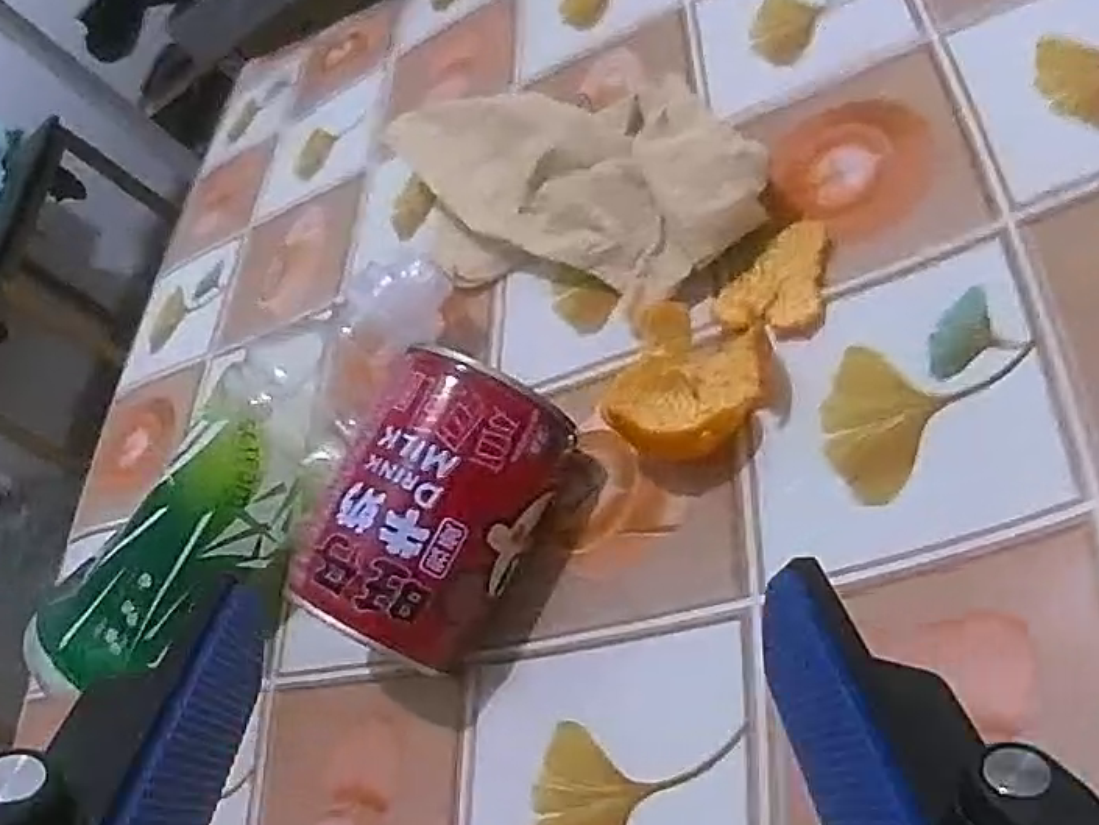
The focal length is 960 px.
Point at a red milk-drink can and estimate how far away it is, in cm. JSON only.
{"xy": [434, 513], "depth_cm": 27.5}
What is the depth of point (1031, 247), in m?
0.256
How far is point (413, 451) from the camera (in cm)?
28.2
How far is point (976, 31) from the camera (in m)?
0.308
